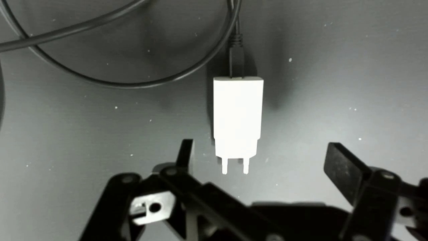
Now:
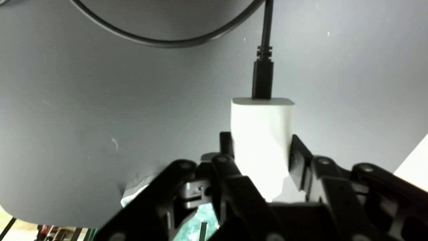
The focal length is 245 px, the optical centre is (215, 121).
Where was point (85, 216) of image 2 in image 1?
out of view
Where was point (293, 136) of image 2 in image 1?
moved
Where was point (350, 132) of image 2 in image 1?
out of view
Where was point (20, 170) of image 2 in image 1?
out of view
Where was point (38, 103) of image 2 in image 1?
out of view
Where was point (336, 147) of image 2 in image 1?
out of view
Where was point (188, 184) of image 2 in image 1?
on the gripper
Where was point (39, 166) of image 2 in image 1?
out of view
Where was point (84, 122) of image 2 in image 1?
out of view
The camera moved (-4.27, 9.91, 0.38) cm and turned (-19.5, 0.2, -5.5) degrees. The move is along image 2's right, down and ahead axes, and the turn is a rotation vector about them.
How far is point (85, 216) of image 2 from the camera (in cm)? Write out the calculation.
Match in image 1: out of view, so can't triangulate
Depth ~ 51.0 cm
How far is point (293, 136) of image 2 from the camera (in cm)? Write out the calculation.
Match in image 1: it moved, so can't triangulate
Depth ~ 15.9 cm
